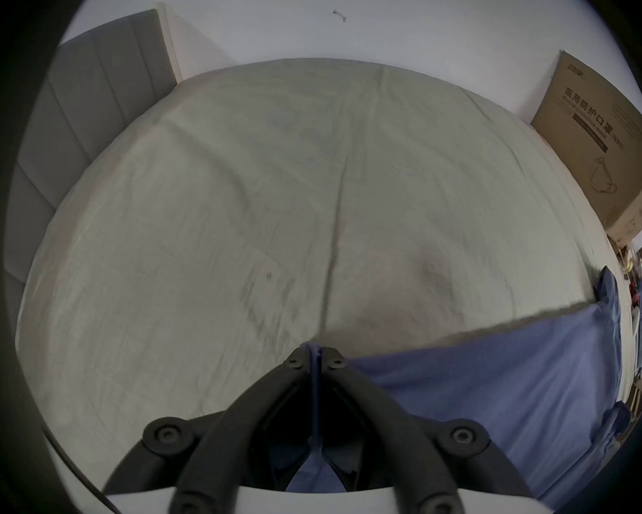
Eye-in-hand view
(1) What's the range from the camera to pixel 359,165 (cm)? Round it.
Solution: 18 cm.
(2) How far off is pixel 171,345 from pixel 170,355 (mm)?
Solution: Approximately 7 mm.
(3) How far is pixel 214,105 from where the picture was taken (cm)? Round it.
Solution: Estimated at 27 cm.
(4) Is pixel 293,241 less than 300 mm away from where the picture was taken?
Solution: yes
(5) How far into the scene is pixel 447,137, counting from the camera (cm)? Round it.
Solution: Roughly 23 cm.
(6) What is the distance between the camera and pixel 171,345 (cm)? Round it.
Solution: Estimated at 11 cm.
